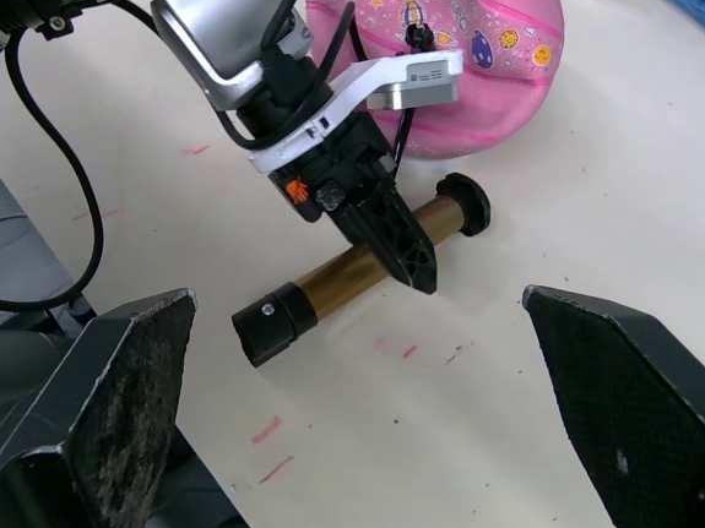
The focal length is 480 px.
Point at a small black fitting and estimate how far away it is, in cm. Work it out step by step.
Location: (456, 185)
Endpoints: (450, 174), (484, 229)
Apparent size = √((484 − 450)² + (229 − 174)²) = 65 px
Actual size ≈ 4.6 cm
Depth = focal length × actual size ÷ apparent size = 480 × 4.6 ÷ 65 = 34.0 cm
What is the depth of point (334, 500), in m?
0.261
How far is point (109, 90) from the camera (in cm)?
42.0
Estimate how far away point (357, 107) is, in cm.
25.9
